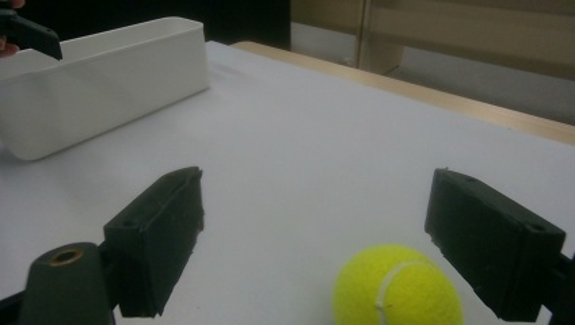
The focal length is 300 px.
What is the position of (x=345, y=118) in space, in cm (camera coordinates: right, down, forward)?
(7.8, -5.9, 39.8)

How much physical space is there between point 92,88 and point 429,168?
0.393m

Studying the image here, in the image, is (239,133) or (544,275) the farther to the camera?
(239,133)

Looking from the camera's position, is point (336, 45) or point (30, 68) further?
point (336, 45)

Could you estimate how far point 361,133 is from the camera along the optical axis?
368 millimetres

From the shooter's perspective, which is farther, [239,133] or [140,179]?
[239,133]

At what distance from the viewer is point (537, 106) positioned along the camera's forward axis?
1.726m

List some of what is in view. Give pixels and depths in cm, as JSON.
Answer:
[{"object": "long white bin", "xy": [102, 81], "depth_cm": 35.0}]

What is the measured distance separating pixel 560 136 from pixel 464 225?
0.432m

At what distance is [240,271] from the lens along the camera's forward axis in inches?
8.90

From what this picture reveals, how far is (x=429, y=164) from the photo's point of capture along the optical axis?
1.044 ft

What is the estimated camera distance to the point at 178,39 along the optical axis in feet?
1.302

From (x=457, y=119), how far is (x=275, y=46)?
1280mm

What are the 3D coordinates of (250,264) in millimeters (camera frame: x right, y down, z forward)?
(-29, 80, 231)

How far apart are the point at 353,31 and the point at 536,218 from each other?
1.896 m

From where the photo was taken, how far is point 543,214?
0.260m

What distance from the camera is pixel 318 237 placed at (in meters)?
0.248

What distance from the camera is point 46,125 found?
326 mm
